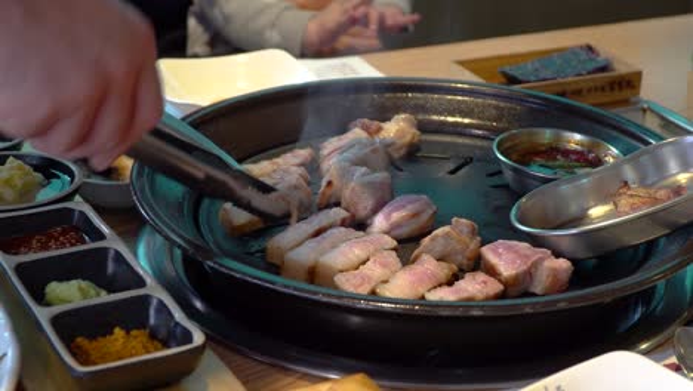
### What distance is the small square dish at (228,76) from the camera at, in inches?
Approximately 52.4 inches.

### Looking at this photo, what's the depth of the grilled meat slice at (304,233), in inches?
Approximately 38.6 inches.

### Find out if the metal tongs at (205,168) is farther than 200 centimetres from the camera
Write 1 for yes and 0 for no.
0

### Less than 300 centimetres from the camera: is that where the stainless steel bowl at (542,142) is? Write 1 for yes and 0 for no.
1

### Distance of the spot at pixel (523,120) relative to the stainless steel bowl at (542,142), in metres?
Approximately 0.044 metres.

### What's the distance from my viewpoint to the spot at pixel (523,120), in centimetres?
Approximately 116.9 centimetres.

